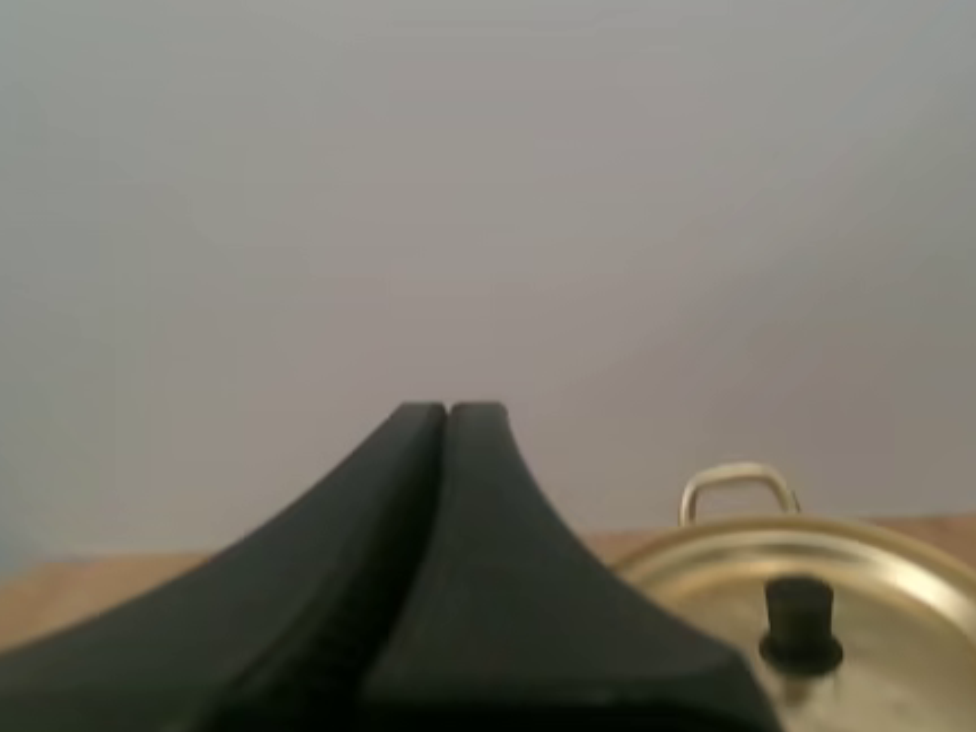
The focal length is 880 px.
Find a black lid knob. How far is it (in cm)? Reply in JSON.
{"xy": [800, 649], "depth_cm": 29.4}
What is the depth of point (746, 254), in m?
0.479
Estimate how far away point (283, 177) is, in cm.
47.6
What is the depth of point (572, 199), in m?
0.474
